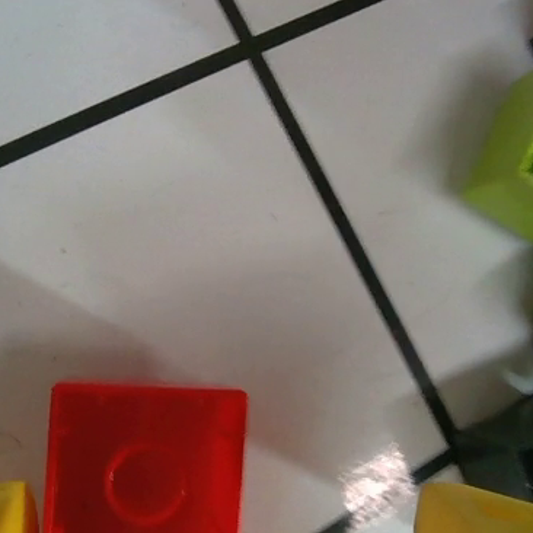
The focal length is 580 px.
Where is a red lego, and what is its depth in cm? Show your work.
Position in the image: (141, 494)
Edge pixels: (44, 513), (238, 523)
Size in the image = sqrt((238 - 44)^2 + (523 - 513)^2) = 194 px
True size: about 2.8 cm
Distance from the camera = focal length * true size / size in the image = 580 * 2.8 / 194 = 8.4 cm
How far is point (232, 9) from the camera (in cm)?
12.5
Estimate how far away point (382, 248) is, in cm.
12.7
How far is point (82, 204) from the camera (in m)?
0.12
